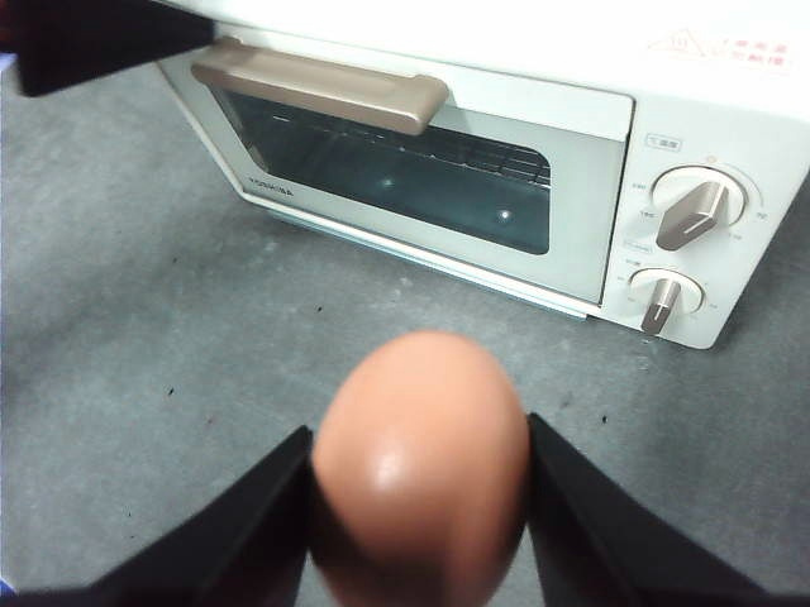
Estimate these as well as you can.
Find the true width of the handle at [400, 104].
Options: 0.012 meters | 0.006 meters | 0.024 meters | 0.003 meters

0.024 meters

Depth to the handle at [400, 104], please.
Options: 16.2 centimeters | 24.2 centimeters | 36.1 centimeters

24.2 centimeters

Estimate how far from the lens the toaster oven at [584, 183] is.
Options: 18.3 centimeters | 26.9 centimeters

26.9 centimeters

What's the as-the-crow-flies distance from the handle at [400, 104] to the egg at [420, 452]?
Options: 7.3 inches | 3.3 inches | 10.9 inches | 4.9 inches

7.3 inches

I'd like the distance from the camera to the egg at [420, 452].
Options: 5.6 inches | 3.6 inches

3.6 inches

